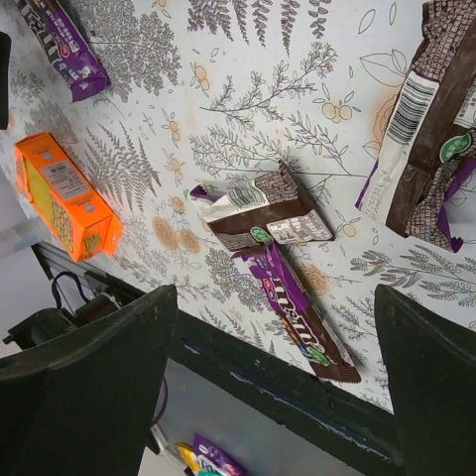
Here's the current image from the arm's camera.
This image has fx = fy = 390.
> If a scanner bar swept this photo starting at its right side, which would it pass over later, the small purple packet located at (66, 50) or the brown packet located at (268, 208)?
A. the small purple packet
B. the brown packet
A
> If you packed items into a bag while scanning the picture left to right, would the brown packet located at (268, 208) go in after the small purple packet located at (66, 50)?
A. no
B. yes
B
